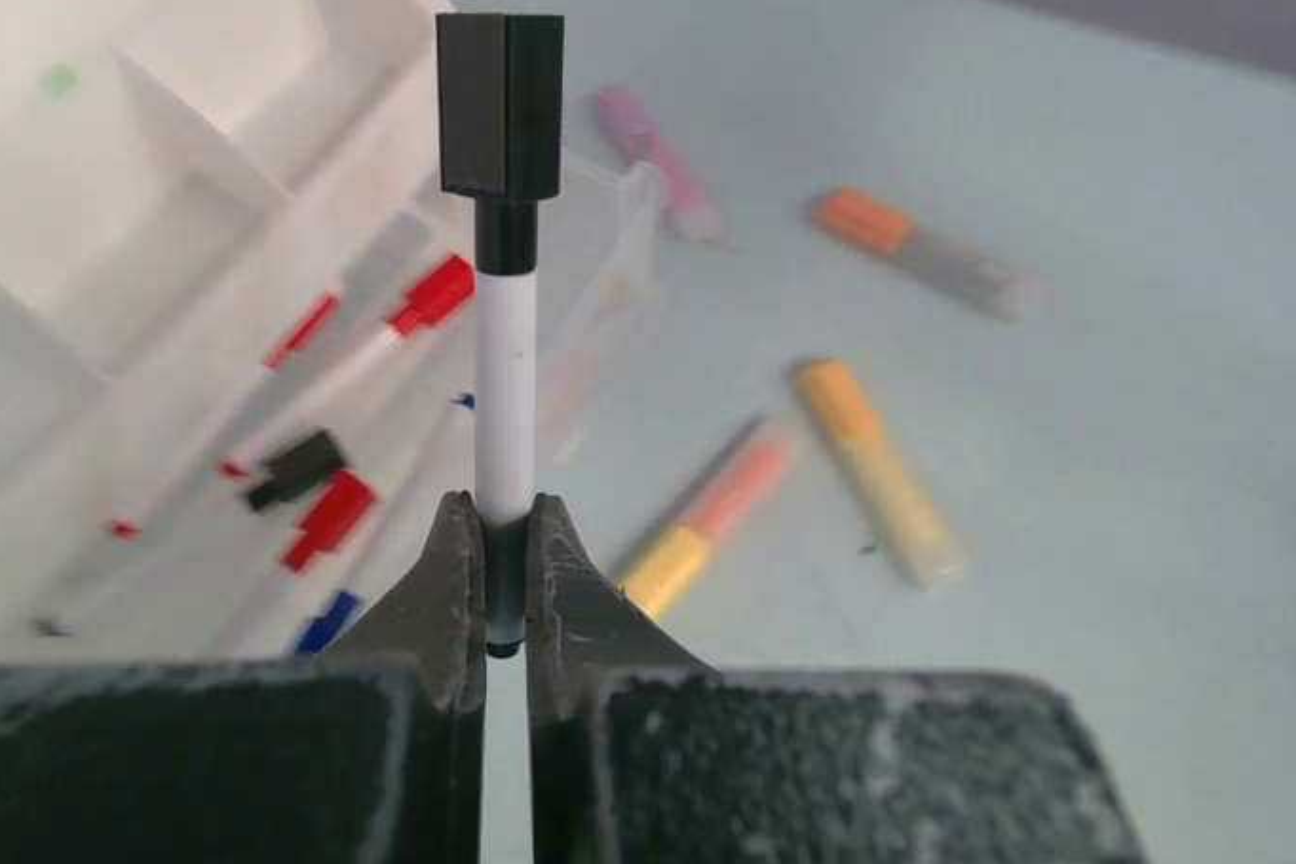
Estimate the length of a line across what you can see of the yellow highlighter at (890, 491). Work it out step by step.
Real size ≈ 11.4 cm
Endpoints: (812, 365), (947, 581)
Apparent size = sqrt((947 - 812)^2 + (581 - 365)^2) = 255 px
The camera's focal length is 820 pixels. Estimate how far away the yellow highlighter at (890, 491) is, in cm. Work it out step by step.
Distance = focal length * real size / apparent size = 820 * 11.4 / 255 = 36.7 cm
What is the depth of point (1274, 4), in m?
0.466
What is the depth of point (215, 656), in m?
0.237
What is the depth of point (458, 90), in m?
0.101
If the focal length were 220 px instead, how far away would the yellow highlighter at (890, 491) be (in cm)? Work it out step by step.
Distance = focal length * real size / apparent size = 220 * 11.4 / 255 = 9.8 cm
